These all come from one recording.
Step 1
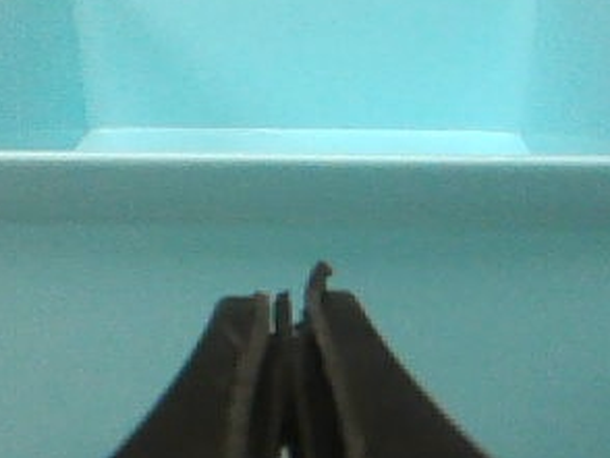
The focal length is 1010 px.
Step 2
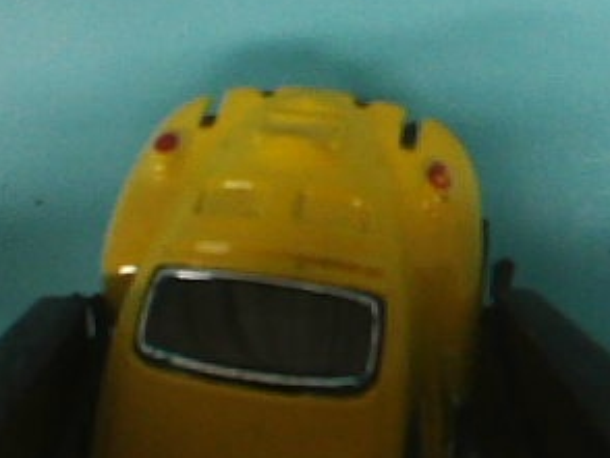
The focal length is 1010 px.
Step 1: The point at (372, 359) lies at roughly 10.1 centimetres from the camera.
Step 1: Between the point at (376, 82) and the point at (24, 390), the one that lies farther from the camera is the point at (376, 82).
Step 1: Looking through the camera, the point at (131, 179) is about 19.7 centimetres away.
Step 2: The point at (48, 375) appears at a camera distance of 10.1 centimetres.
